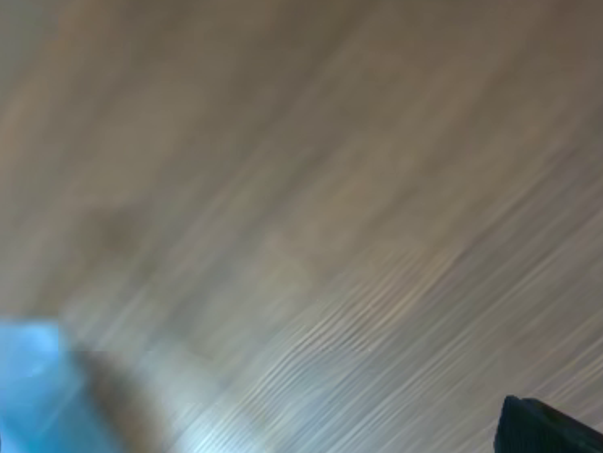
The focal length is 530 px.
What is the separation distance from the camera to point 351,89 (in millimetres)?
331

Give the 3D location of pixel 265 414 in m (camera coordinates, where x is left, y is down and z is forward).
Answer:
(0.024, 0.122, 0.338)

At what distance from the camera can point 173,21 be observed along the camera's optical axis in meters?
0.389

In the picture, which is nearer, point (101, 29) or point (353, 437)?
point (353, 437)

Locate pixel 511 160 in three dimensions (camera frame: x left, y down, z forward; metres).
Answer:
(-0.113, -0.035, 0.292)

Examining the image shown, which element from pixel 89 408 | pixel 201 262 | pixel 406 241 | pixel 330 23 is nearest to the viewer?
pixel 406 241

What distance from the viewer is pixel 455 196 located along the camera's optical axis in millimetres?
303

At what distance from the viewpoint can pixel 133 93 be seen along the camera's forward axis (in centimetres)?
40.0

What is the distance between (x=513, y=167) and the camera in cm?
29.2

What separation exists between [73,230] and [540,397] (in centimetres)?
34.9

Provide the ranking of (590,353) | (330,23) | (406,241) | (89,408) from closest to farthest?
(590,353)
(406,241)
(330,23)
(89,408)

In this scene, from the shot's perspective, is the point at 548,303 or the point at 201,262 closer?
the point at 548,303

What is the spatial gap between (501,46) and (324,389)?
224 mm

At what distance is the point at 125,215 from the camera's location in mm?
395

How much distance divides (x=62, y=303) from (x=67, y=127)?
147 mm

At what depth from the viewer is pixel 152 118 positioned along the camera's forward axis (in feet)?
1.283

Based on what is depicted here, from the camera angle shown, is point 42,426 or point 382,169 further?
point 42,426

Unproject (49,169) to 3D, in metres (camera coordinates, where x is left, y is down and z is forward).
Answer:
(0.216, -0.049, 0.431)

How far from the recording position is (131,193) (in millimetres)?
394

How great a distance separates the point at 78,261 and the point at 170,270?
0.306ft

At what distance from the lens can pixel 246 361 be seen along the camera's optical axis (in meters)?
0.346

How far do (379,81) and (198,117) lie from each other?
0.132 m

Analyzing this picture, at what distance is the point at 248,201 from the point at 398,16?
14.9 cm
